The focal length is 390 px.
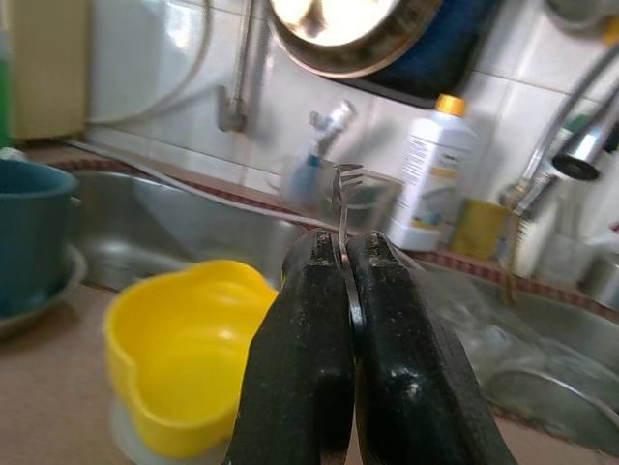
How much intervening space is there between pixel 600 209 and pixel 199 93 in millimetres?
679

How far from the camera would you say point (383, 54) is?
1.786ft

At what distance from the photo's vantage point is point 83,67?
666mm

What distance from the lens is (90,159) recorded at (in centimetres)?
63.9

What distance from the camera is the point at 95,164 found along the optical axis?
0.635 metres

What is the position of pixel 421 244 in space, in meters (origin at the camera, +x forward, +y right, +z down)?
(0.585, 0.170, 0.025)

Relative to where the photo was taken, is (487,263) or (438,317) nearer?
(438,317)

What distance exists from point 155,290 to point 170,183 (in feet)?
1.449

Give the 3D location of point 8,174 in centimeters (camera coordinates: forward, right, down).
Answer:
(27.5, -21.2, -3.7)

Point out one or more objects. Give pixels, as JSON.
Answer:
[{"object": "thin metal fork", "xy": [345, 185]}]

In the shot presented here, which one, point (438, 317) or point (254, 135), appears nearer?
point (438, 317)

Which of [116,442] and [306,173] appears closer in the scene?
[116,442]

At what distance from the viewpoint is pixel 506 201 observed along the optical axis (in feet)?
2.006

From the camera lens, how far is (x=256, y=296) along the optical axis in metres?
0.267

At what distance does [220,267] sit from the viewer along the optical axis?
0.879 feet

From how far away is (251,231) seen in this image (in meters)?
0.627

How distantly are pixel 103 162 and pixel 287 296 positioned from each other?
67.8 cm

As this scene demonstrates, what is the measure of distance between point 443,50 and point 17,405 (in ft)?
1.927
